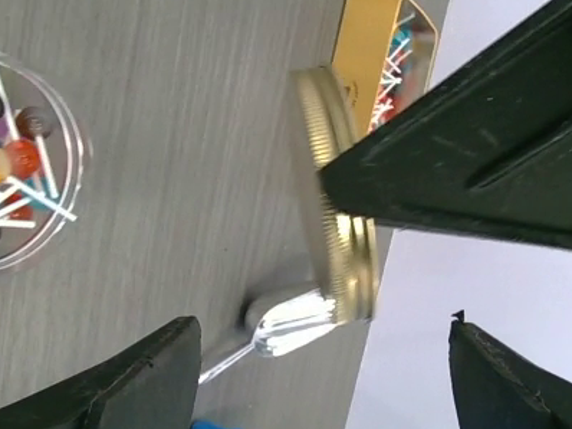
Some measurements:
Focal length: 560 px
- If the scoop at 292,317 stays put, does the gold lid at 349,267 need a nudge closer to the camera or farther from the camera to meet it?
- Farther
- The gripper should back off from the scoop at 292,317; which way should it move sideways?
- Right
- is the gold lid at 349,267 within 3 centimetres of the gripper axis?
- Yes
